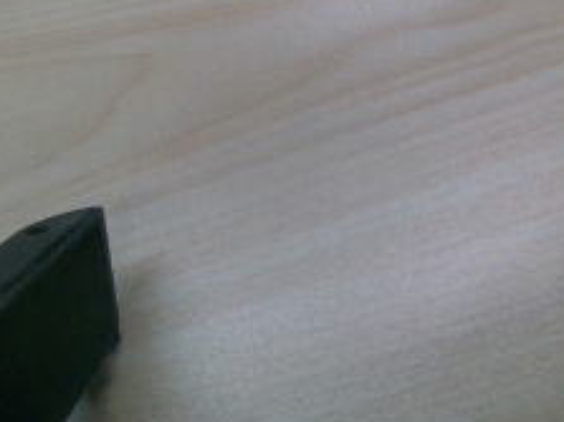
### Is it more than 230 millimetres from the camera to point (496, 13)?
nope

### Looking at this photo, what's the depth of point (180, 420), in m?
Somewhere near 0.096 metres.

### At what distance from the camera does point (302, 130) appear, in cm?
Approximately 11.9 centimetres.

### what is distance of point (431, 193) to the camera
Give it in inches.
Roughly 4.3 inches from the viewpoint.

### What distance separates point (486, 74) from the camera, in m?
Close to 0.122 metres.

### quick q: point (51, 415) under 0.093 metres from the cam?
yep

